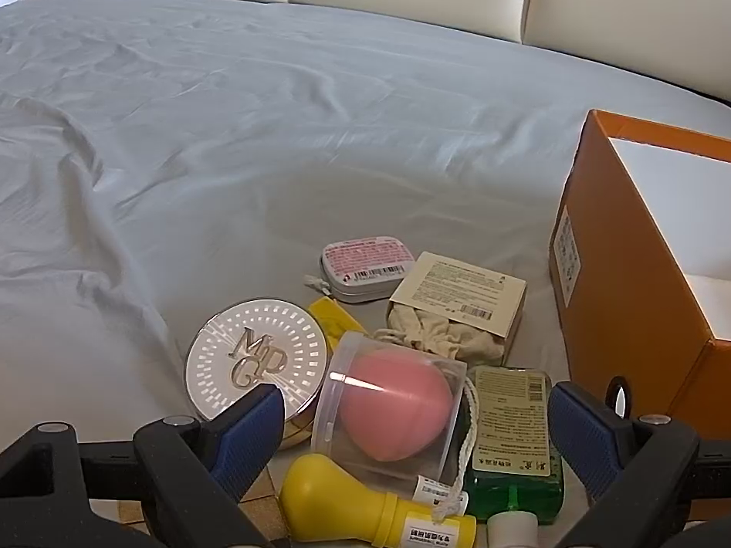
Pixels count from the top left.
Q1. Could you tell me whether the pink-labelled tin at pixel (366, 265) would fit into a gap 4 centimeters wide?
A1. No.

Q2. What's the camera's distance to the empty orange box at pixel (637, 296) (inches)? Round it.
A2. ~10 inches.

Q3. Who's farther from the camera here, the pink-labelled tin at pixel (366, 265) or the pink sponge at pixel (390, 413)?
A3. The pink-labelled tin.

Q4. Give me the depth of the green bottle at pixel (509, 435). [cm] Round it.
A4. ~26 centimeters.

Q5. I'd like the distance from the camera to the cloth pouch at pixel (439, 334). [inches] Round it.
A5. ~12 inches.

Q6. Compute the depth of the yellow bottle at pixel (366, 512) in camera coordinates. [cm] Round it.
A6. ~22 centimeters.

